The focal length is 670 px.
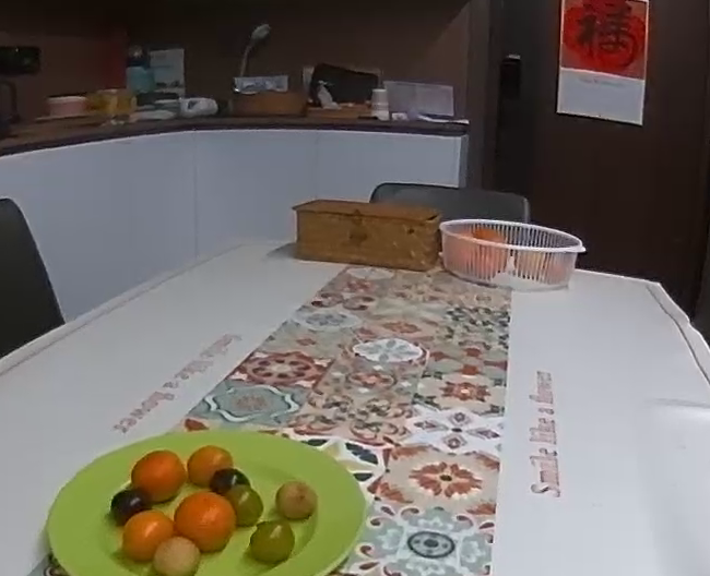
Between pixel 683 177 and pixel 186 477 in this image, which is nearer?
pixel 186 477

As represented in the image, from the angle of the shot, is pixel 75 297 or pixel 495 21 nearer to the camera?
pixel 75 297

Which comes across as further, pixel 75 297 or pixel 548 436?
pixel 75 297

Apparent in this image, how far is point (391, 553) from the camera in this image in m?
0.424

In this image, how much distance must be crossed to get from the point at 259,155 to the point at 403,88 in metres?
0.555

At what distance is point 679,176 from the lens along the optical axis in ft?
7.789

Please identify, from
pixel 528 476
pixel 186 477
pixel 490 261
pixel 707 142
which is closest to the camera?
pixel 186 477

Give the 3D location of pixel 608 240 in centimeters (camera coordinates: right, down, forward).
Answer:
(98.1, -21.4, 250.2)

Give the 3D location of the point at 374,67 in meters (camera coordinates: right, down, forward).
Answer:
(0.072, -0.807, 2.354)

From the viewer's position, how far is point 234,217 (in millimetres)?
2300

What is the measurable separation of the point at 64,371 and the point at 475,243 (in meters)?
0.696

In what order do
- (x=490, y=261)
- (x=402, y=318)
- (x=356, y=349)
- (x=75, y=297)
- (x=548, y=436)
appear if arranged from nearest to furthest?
(x=548, y=436), (x=356, y=349), (x=402, y=318), (x=490, y=261), (x=75, y=297)

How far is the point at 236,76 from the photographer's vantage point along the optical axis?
241.0 cm

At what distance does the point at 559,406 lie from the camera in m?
0.667

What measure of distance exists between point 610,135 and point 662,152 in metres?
0.213

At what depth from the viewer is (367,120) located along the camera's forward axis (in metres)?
2.154

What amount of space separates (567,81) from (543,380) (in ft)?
6.503

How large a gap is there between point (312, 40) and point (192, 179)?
0.683 metres

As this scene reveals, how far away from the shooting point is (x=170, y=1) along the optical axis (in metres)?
2.332

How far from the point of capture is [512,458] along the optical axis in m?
0.560

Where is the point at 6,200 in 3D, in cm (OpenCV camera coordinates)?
(-72.9, -21.6, 129.2)

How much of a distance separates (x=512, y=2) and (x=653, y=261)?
1.129 meters

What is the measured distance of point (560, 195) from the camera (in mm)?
2506
